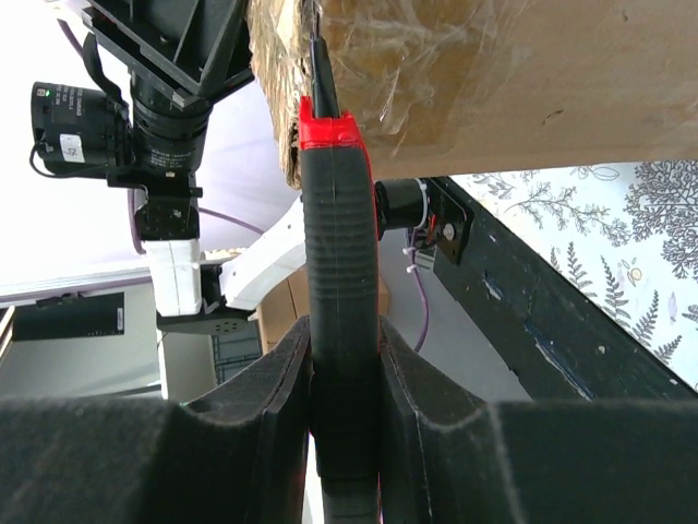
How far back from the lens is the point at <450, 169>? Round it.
Approximately 16 centimetres
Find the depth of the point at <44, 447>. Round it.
Approximately 3 centimetres
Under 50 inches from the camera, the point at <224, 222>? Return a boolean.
True
